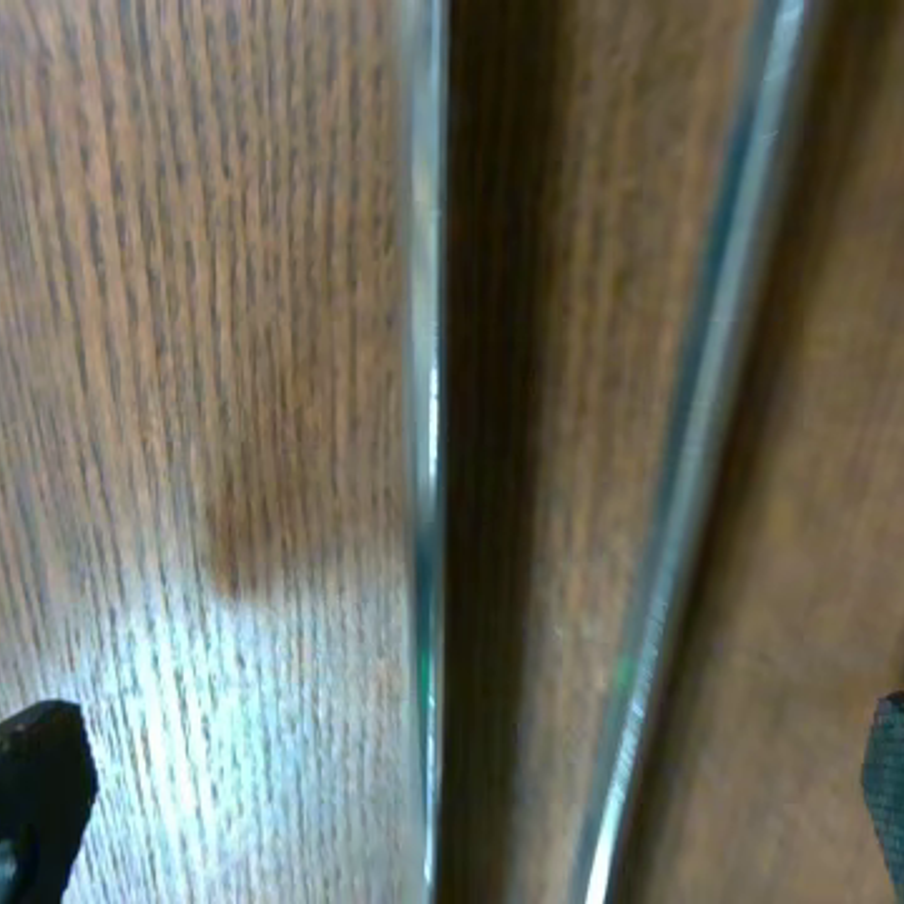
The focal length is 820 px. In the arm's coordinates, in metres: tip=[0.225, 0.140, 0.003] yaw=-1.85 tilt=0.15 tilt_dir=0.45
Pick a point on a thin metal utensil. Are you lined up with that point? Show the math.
Thin metal utensil: pixel (774, 89)
Going straight down, the gripper lands at: (487, 670)
Error right in the picture ≈ 0.027 m
Error up in the picture ≈ 0.071 m
Picture right, in the arm's axes = (cos(yaw), sin(yaw)) = (cos(-1.85), sin(-1.85)) = (-0.276, -0.961)
Picture up, in the arm's axes = (-sin(yaw), cos(yaw)) = (0.961, -0.276)
Move = error right * picture right + error up * picture up = 0.027 * (-0.276, -0.961) + 0.071 * (0.961, -0.276) = (0.061, -0.046) m
Target = tip + move = (0.225, 0.140) + (0.061, -0.046) = (0.286, 0.094) m
Length of the move = sqrt(0.061^2 + (-0.046)^2) = 0.076 m
Lined up (within 0.02 m)? 0.076 >= 0.02, so no
